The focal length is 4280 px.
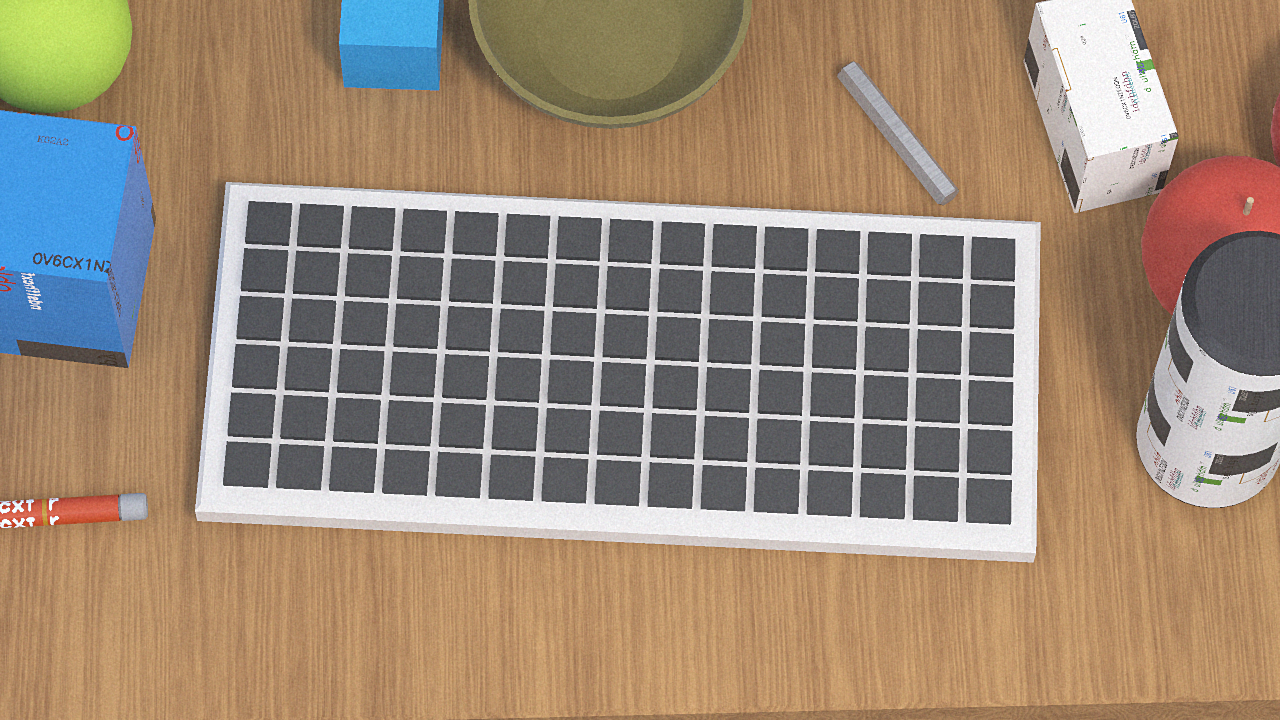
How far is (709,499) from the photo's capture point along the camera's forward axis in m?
1.530

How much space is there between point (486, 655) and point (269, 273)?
16.3 cm

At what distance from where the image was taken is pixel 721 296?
61.44 inches

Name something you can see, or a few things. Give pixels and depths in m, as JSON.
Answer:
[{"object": "can", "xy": [1218, 378], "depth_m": 1.441}]

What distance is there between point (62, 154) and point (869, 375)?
30.0cm

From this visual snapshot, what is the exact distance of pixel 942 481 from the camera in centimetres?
153.4

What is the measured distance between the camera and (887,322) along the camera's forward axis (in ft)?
5.118

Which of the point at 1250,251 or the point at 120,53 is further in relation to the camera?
the point at 120,53

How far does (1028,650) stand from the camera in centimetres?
152.8

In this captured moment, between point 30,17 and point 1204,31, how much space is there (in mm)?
441

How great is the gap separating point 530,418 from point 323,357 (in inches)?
3.10

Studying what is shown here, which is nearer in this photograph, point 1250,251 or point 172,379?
point 1250,251

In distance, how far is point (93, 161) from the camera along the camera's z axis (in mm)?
1508

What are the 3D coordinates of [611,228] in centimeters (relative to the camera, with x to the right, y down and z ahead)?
(-1.0, -4.8, 157.0)

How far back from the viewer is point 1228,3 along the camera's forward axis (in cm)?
162.9

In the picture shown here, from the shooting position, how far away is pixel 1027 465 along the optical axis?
5.052ft

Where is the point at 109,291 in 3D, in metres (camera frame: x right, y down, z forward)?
(-0.186, -0.024, 1.500)
